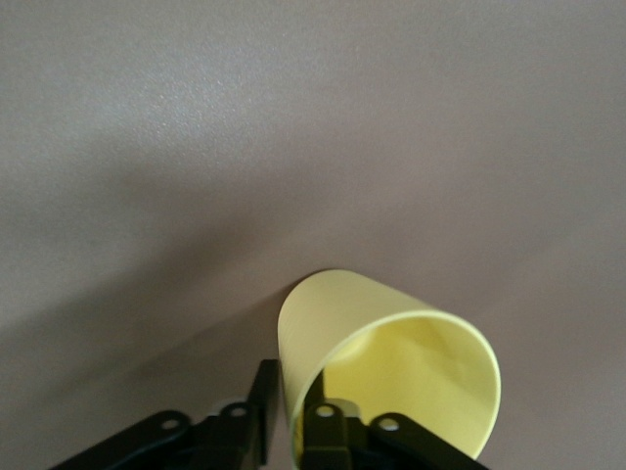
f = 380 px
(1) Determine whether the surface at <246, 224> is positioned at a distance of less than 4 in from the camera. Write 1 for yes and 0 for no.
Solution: 0
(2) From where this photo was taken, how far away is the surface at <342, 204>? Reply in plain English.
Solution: 7.5 in from the camera.
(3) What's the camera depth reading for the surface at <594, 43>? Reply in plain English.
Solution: It's about 8.6 in away.
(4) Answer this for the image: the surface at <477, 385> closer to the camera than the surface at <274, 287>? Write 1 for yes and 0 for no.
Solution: 1
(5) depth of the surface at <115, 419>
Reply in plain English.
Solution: Roughly 7.0 in from the viewpoint.
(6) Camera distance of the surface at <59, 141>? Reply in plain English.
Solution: 5.8 in, roughly.
